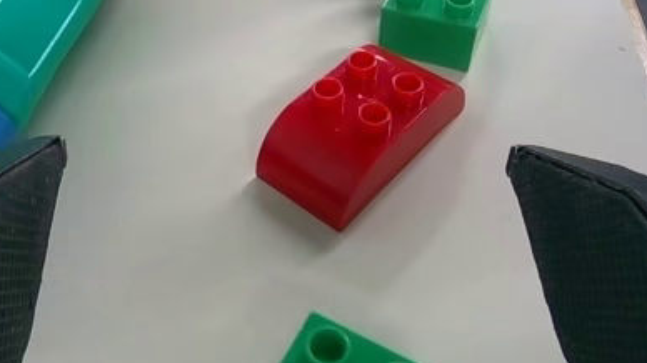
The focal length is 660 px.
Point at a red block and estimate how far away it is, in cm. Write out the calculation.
Position in the image: (339, 144)
Edge pixels: (288, 196), (415, 67)
Size in pixels = √((415 − 288)² + (196 − 67)²) = 181 px
Physical size ≈ 5.2 cm
Depth = focal length × physical size ÷ size in pixels = 660 × 5.2 ÷ 181 = 19.0 cm
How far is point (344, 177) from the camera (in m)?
0.17
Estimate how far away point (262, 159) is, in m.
0.19
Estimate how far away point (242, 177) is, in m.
0.20
